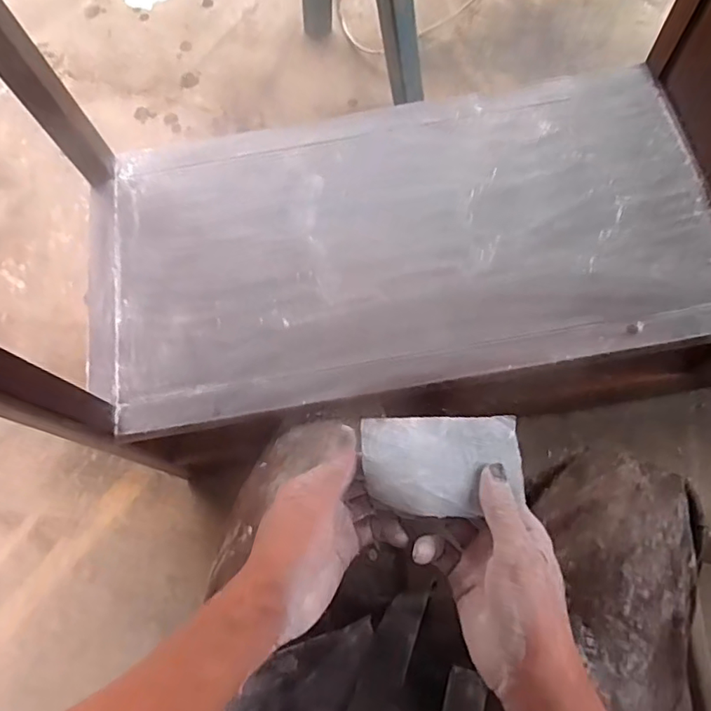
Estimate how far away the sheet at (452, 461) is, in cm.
38.1
